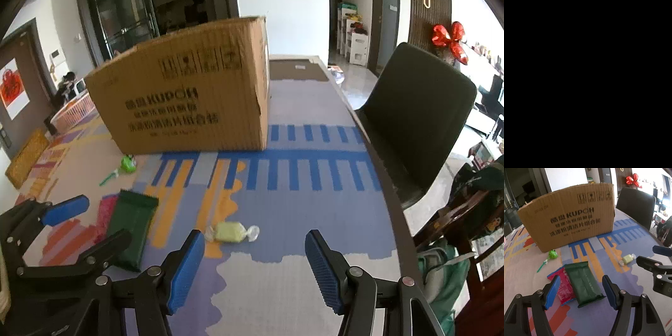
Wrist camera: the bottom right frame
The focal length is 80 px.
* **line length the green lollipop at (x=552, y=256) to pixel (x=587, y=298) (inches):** 5.3
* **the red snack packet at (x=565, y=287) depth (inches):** 5.3
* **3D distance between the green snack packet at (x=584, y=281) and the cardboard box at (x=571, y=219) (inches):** 5.4
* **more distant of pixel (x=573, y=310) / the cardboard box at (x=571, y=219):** cardboard box at (x=571, y=219)
